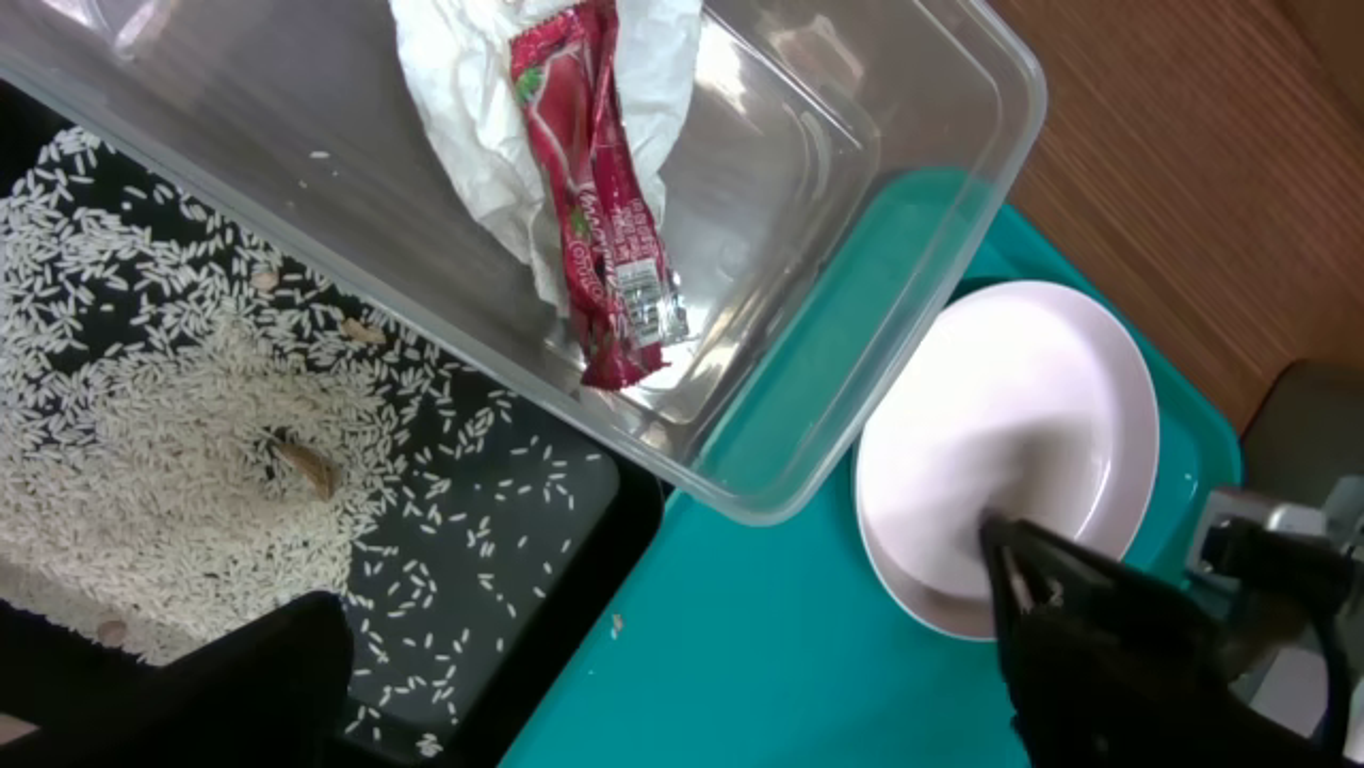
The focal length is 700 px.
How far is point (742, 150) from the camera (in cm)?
30.8
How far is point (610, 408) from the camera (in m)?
0.301
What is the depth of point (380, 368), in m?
0.279
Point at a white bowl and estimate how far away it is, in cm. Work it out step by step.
Location: (1011, 429)
Edges: (864, 537), (1143, 364)
Size in pixels = √((1143 - 864)² + (537 - 364)²) = 328 px
Real size ≈ 17.2 cm
Distance from the camera = focal length × real size / size in pixels = 700 × 17.2 / 328 = 36.7 cm
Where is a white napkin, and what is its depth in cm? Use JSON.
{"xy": [457, 33], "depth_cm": 23.8}
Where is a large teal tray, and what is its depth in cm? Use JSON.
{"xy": [770, 668], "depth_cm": 34.8}
